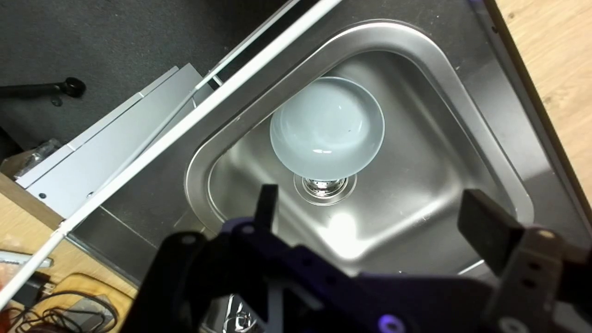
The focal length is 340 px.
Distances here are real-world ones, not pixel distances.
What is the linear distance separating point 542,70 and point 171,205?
0.55 metres

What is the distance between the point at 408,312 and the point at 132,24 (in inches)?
56.36

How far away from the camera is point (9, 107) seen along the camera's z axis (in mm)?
1358

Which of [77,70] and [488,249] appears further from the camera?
[77,70]

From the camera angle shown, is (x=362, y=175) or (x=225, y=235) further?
(x=362, y=175)

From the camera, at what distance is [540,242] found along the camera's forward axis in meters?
0.11

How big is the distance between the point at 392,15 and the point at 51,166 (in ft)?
2.53

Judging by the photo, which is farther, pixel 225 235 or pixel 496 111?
pixel 496 111

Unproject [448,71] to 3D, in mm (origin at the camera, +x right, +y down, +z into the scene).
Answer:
(191, -122, 432)

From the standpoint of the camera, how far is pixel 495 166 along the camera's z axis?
0.52 m

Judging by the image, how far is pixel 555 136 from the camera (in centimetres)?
51.0

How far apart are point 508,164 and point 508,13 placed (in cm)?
21.5

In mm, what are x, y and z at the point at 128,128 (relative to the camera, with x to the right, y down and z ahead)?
(-464, -105, 927)

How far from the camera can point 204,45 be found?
4.177 ft

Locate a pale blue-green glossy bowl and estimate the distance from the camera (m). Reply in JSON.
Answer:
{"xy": [328, 129], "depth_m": 0.601}

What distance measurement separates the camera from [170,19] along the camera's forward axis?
1.23 m

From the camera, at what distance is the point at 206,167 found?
1.484ft

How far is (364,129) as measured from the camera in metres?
0.59
